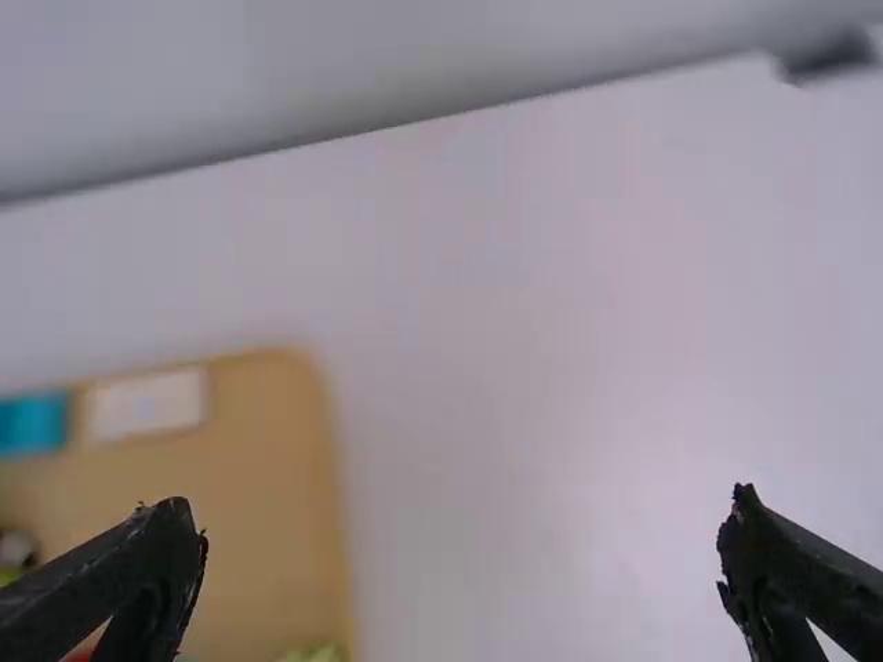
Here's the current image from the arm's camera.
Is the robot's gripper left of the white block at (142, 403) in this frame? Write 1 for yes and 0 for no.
0
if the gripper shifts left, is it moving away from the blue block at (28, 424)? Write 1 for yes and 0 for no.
0
